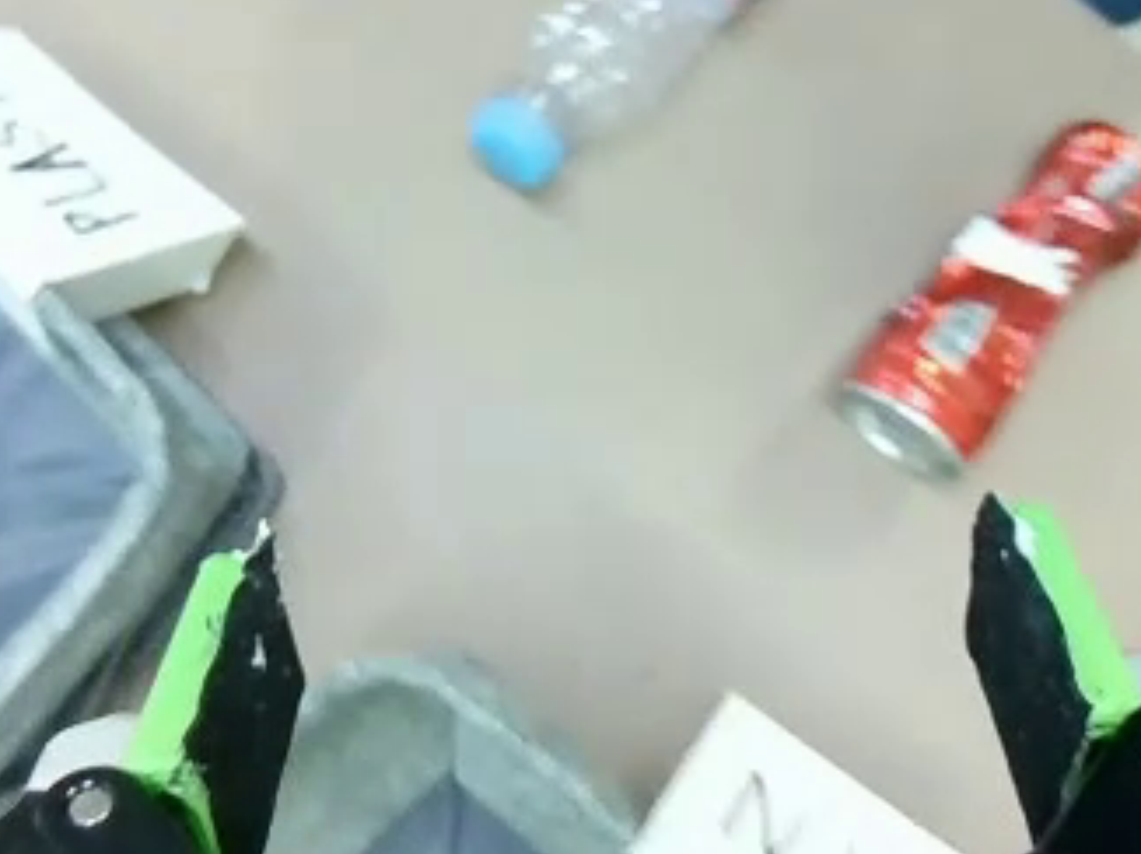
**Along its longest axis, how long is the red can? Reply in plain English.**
The longest side of the red can is approximately 5.4 inches.

